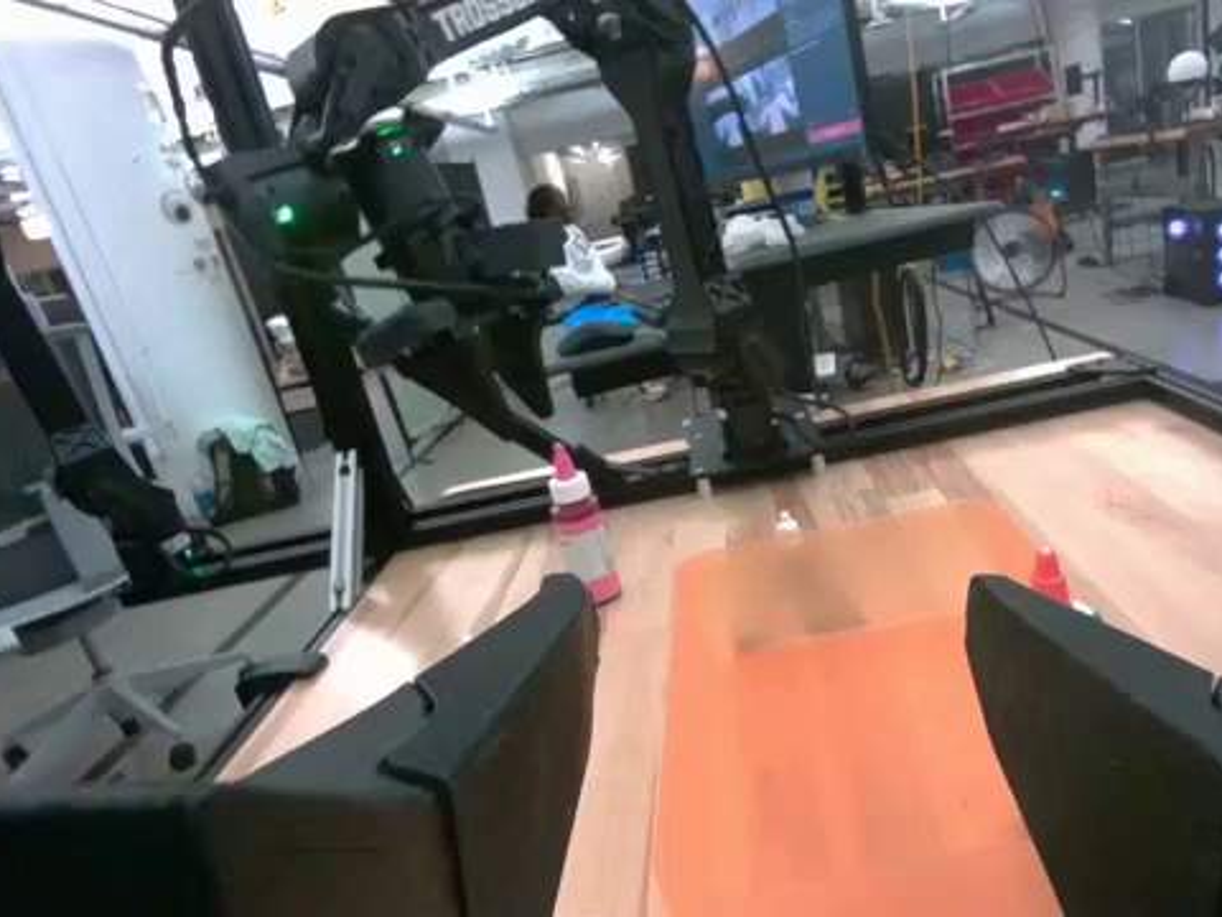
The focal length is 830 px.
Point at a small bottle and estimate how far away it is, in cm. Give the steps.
Pixel: (576, 508)
Edge pixels: (555, 444), (604, 602)
Size in pixels = √((604 - 555)² + (602 - 444)²) = 165 px
Physical size ≈ 11.8 cm
Distance = focal length × physical size / size in pixels = 830 × 11.8 / 165 = 59.4 cm
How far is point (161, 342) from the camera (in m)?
3.67
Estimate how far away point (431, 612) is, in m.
0.64
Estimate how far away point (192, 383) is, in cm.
376.9
